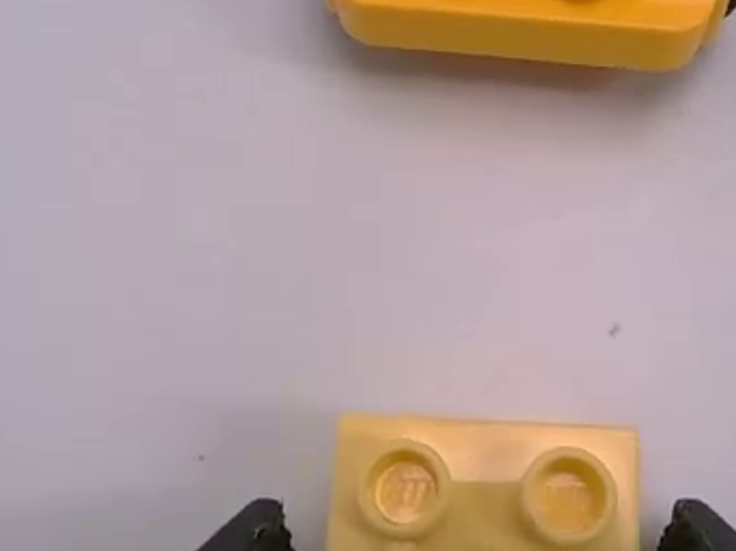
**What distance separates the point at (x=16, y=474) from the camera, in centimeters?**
Approximately 11.2 centimeters

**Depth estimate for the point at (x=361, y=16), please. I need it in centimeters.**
Approximately 11.1 centimeters

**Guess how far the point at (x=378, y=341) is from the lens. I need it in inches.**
Approximately 4.4 inches

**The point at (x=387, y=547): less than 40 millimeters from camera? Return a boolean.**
False

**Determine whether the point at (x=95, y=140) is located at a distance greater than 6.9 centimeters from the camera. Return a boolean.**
True

